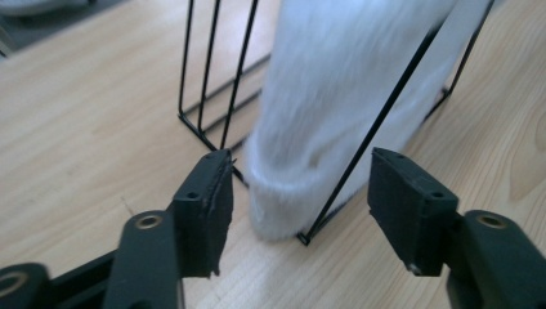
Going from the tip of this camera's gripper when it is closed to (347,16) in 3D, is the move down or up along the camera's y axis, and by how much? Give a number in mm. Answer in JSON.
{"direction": "up", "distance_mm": 49}

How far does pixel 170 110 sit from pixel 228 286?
0.167 metres

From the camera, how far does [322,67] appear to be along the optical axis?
9.3cm

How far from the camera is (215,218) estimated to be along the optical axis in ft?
0.265

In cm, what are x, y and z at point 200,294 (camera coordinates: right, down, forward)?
(-4.7, 8.9, 17.8)

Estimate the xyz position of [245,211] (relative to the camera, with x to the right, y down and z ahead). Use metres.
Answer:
(-0.021, 0.042, 0.205)

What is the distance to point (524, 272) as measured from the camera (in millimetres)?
52

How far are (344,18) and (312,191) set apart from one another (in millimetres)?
83

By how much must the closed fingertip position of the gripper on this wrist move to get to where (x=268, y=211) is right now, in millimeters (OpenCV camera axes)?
(-12, 24, 40)

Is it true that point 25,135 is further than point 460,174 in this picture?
Yes

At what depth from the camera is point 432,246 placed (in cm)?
7.5

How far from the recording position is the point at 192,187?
7.7 cm

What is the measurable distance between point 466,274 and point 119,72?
0.334m

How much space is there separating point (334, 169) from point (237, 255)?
9.4 centimetres

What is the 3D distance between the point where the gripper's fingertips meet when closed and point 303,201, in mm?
35

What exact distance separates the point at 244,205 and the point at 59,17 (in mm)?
1811

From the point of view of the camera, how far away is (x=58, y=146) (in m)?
0.249

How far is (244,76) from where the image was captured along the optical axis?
0.280 metres

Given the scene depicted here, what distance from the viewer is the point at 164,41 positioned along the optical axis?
32.0cm

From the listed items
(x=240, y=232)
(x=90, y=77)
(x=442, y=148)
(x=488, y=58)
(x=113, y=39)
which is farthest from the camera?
(x=113, y=39)

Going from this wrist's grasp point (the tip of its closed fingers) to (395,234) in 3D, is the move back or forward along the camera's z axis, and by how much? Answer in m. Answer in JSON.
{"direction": "back", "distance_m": 0.026}

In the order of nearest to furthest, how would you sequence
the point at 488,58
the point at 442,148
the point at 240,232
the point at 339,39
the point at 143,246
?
the point at 143,246 < the point at 339,39 < the point at 240,232 < the point at 442,148 < the point at 488,58

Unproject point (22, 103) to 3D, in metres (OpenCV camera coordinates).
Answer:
(-0.254, -0.052, 0.281)

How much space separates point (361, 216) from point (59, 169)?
249 mm

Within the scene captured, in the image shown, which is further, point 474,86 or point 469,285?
point 474,86

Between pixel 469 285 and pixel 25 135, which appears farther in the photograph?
pixel 25 135

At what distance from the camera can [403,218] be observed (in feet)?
0.269
